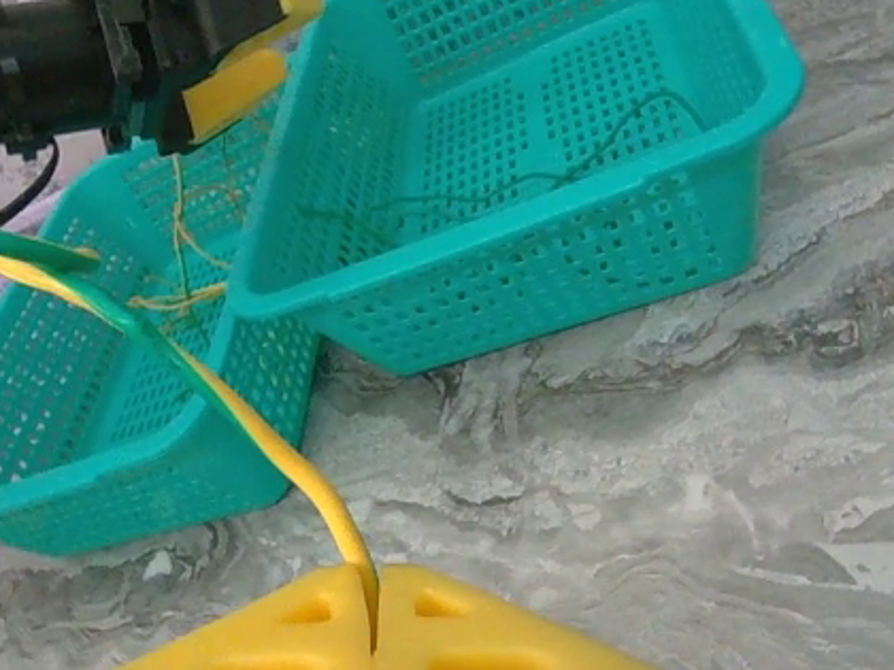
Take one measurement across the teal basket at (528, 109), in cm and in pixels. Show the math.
True size ≈ 26.1 cm
Edge pixels: (233, 283), (770, 9)
Apparent size = sqrt((770 - 233)^2 + (283 - 9)^2) = 603 px
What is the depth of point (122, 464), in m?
0.371
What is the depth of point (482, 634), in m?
0.074
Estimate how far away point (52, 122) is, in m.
0.346
